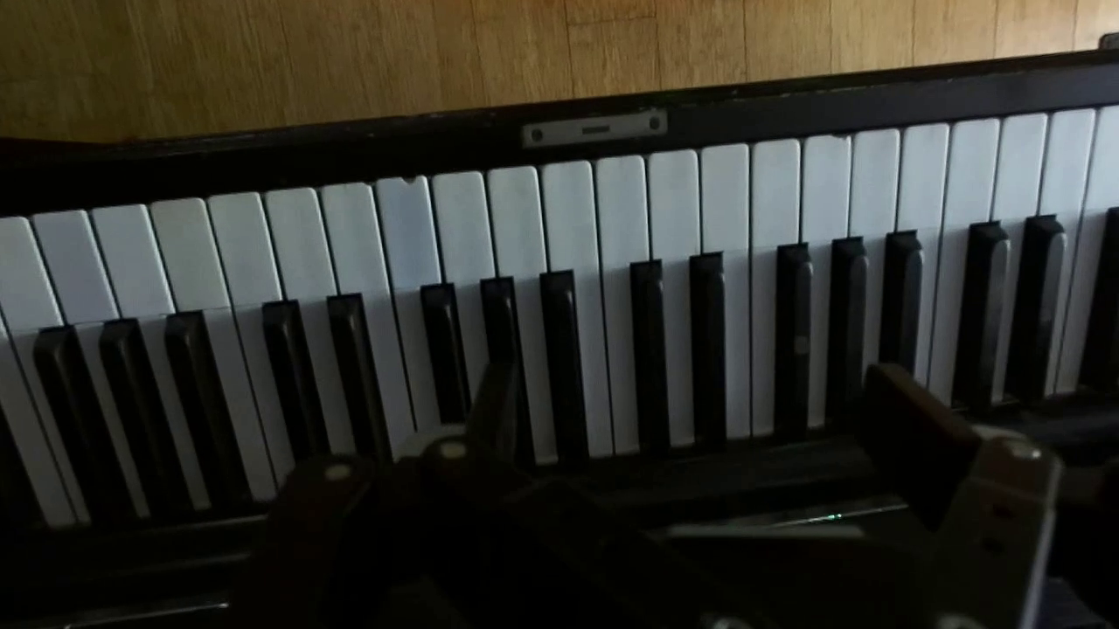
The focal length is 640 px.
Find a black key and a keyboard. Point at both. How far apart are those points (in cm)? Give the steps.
Black key: pixel (126, 361), depth ≈ 27.9 cm
Keyboard: pixel (705, 245), depth ≈ 29.7 cm
Difference in the image plane ≈ 26.1 cm
Depth difference = 29.7 − 27.9 = 1.8 cm
Total distance = √(difference in the image plane² + depth difference²) = √(26.1² + 1.8²) = 26.2 cm
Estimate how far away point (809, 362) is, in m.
0.308
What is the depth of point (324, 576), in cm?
8.5
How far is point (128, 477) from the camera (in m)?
0.303
